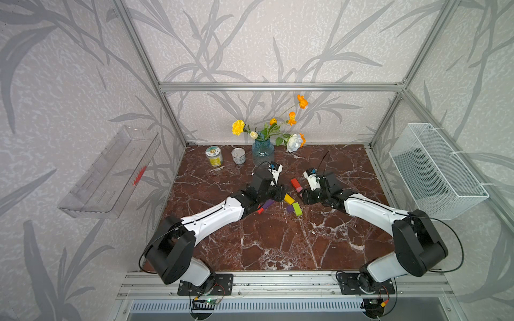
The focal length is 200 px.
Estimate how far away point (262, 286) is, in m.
0.751
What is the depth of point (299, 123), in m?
1.170
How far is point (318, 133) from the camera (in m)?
1.219
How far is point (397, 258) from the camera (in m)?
0.485
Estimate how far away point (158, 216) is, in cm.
98.6
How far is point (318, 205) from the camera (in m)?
0.967
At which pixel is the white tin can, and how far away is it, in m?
(238, 153), 1.107 m
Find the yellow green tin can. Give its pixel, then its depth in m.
(214, 153), 1.070 m
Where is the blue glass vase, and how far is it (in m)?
(263, 151), 1.037 m
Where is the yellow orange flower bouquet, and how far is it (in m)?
(294, 142), 0.851 m
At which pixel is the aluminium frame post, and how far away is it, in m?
(172, 117), 1.080 m
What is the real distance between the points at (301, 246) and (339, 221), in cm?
21.6
